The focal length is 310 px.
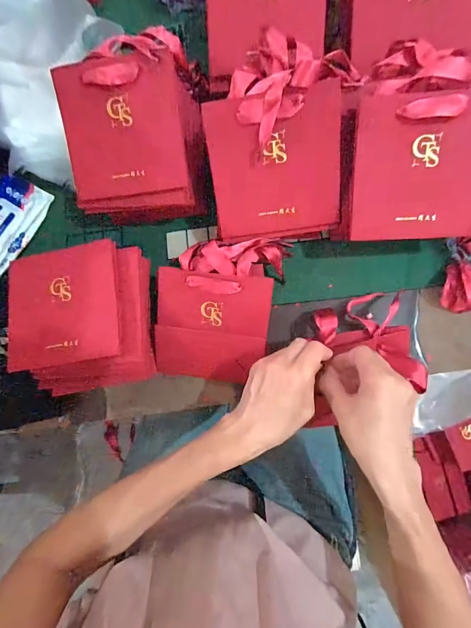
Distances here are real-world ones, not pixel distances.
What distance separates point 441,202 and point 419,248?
7.1 centimetres

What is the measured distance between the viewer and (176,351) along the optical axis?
400 millimetres

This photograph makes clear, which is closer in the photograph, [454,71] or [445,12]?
[454,71]

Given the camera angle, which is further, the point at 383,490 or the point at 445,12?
the point at 445,12

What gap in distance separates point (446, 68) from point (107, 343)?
1.451ft

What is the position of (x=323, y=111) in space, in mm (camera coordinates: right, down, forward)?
(89, -204, 312)

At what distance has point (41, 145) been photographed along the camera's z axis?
390mm

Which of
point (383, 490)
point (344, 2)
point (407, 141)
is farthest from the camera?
point (344, 2)

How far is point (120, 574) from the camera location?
0.271m

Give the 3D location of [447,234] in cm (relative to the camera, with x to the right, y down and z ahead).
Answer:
(23.3, -8.8, 34.0)

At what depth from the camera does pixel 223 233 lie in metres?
0.374

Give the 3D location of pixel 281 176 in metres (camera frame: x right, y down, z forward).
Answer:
(0.051, -0.155, 0.348)

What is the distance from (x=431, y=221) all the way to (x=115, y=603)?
1.514 ft

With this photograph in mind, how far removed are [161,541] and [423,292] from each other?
1.416 ft

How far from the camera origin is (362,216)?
346mm

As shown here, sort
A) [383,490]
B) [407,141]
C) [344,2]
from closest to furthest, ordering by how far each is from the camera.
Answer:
[383,490] < [407,141] < [344,2]

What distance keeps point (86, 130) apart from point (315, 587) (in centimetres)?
57.9

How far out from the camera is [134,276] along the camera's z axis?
37.1 centimetres

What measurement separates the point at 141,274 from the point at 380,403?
29.6cm

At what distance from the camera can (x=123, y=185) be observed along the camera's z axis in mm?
399

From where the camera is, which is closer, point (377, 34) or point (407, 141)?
point (407, 141)

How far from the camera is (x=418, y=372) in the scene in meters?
0.339

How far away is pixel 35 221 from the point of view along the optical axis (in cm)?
45.1
